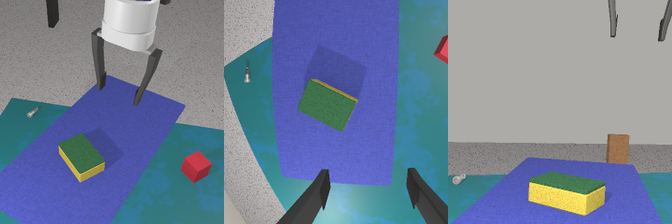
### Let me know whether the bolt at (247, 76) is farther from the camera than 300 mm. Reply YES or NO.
YES

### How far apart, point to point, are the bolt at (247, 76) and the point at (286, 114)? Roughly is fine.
139 mm

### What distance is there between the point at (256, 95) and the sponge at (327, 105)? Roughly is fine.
199 mm

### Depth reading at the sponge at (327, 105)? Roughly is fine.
386 mm

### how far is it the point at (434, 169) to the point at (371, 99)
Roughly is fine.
228 mm

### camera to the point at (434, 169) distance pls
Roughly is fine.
406 mm

